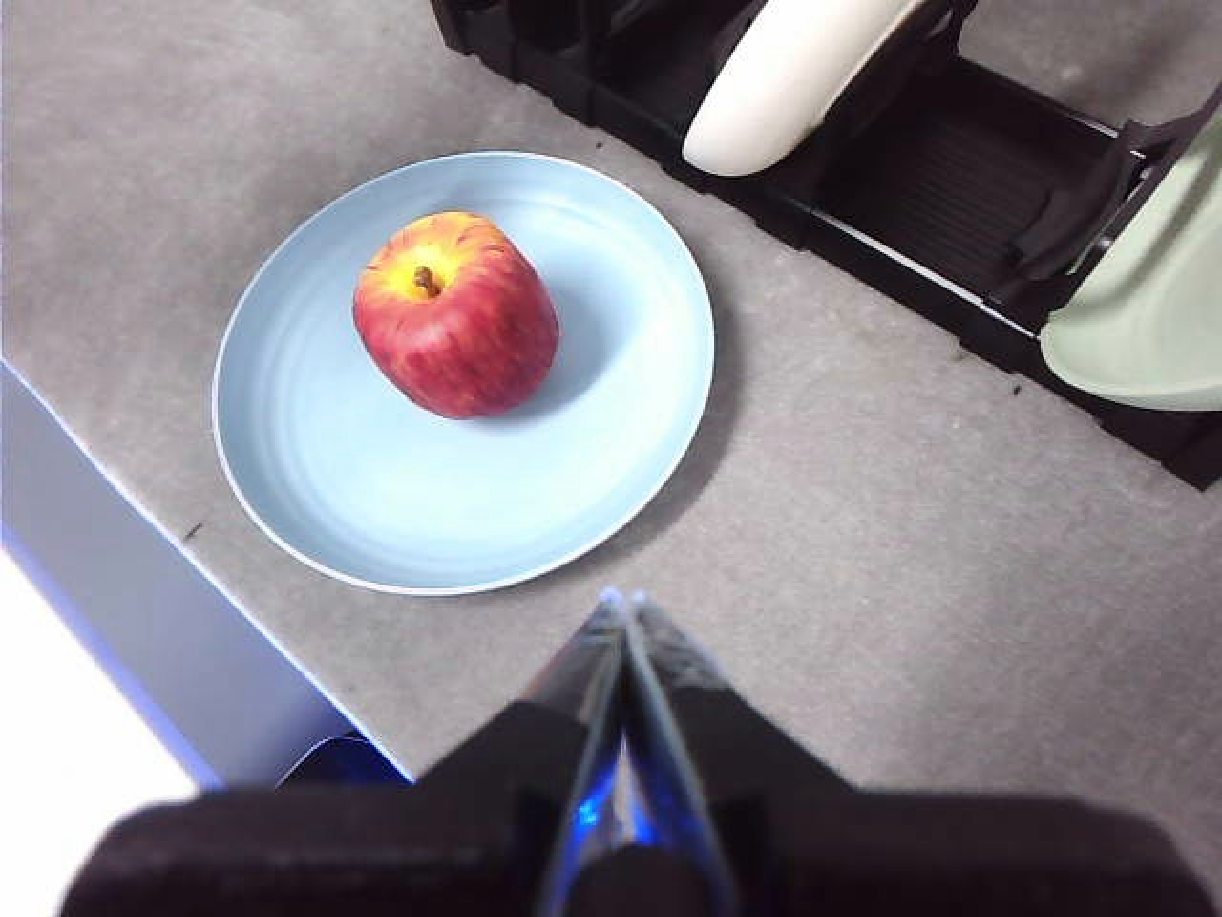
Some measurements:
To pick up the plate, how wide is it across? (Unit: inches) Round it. 8 inches
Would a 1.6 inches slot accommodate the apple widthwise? no
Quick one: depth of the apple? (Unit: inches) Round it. 12 inches
